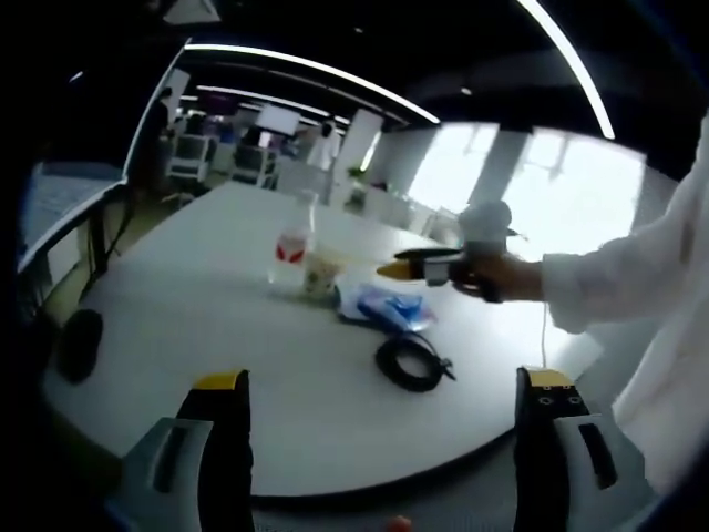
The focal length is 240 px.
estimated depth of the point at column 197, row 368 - 0.189 m
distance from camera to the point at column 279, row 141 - 2.777 m
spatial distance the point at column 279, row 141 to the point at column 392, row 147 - 3.334 m
